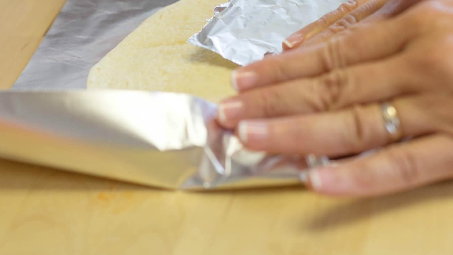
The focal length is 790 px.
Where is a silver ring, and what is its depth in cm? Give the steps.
Position in the image: (391, 122)
Opposite edges: (385, 102), (397, 141)
Apparent size = √((397 - 385)² + (141 - 102)²) = 41 px
Actual size ≈ 2.0 cm
Depth = focal length × actual size / apparent size = 790 × 2.0 / 41 = 38.5 cm
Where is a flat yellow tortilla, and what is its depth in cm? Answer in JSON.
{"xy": [172, 50], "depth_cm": 52.1}
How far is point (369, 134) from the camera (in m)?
0.397
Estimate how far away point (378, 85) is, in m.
0.399
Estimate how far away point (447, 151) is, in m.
0.387
